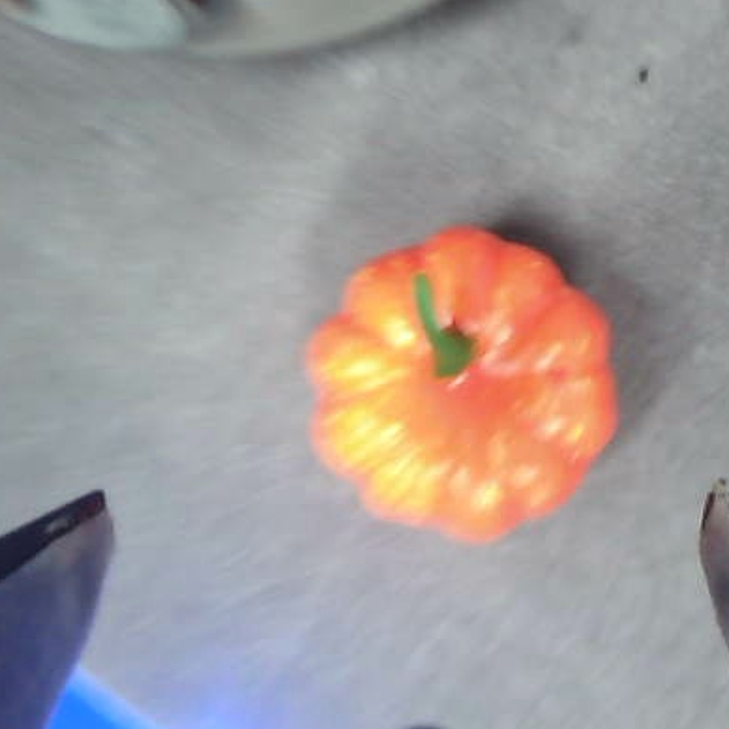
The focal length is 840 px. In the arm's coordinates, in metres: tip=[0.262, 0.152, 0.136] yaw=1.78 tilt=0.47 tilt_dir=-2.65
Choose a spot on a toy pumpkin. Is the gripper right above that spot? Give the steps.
Toy pumpkin: pixel (461, 383)
Going straight down, the gripper lands at: (451, 479)
Gap right in the picture: about 0.003 m
Gap up in the picture: about 0.025 m
Picture right, in the arm's axes = (cos(yaw), sin(yaw)) = (cos(1.78), sin(1.78)) = (-0.208, 0.978)
Picture up, in the arm's axes = (-sin(yaw), cos(yaw)) = (-0.978, -0.208)
Move = gap right * picture right + gap up * picture up = 0.003 * (-0.208, 0.978) + 0.025 * (-0.978, -0.208) = (-0.025, -0.002) m
Goal = tip + move = (0.262, 0.152) + (-0.025, -0.002) = (0.237, 0.150) m
Distance to move = sqrt((-0.025)^2 + (-0.002)^2) = 0.025 m
Lined up (within 0.02 m)? 0.025 >= 0.02, so no
